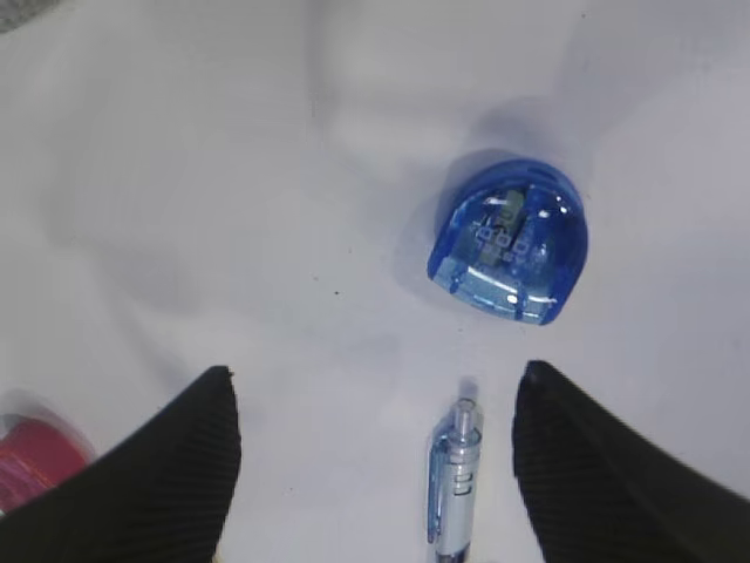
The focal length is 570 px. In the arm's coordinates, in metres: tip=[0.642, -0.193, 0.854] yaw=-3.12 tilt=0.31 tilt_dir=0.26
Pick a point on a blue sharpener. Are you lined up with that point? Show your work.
Blue sharpener: pixel (510, 252)
Spot straight below the gripper: (424, 258)
Gap right in the image: about 0.024 m
Gap up in the image: about 0.013 m
Image right, in the arm's axes = (cos(yaw), sin(yaw)) = (cos(-3.12), sin(-3.12)) = (-1.000, -0.022)
Image up, in the arm's axes = (-sin(yaw), cos(yaw)) = (0.022, -1.000)
Move = gap right * image right + gap up * image up = 0.024 * (-1.000, -0.022) + 0.013 * (0.022, -1.000) = (-0.024, -0.014) m
Target = tip + move = (0.642, -0.193) + (-0.024, -0.014) = (0.618, -0.207) m
Length of the move = sqrt((-0.024)^2 + (-0.014)^2) = 0.028 m
Lined up (within 0.02 m)? 0.028 >= 0.02, so no
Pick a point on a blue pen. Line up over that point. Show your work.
Blue pen: pixel (451, 490)
Spot straight below the gripper: (424, 258)
Gap right in the image: about 0.016 m
Gap up in the image: about -0.074 m
Image right, in the arm's axes = (cos(yaw), sin(yaw)) = (cos(-3.12), sin(-3.12)) = (-1.000, -0.022)
Image up, in the arm's axes = (-sin(yaw), cos(yaw)) = (0.022, -1.000)
Move = gap right * image right + gap up * image up = 0.016 * (-1.000, -0.022) + (-0.074) * (0.022, -1.000) = (-0.018, 0.074) m
Target = tip + move = (0.642, -0.193) + (-0.018, 0.074) = (0.624, -0.119) m
Length of the move = sqrt((-0.018)^2 + 0.074^2) = 0.076 m
Lined up before the move (within 0.02 m)? 0.076 >= 0.02, so no
